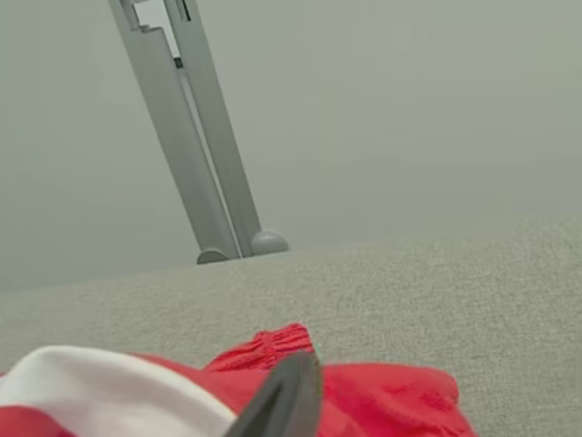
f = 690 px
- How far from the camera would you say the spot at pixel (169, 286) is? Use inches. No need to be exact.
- 18 in
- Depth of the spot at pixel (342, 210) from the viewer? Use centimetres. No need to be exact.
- 77 cm
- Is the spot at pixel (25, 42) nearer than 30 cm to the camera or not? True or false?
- false
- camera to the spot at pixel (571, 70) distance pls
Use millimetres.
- 677 mm
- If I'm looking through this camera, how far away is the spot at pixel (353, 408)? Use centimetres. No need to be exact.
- 21 cm
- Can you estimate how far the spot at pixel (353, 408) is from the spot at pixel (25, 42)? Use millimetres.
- 622 mm
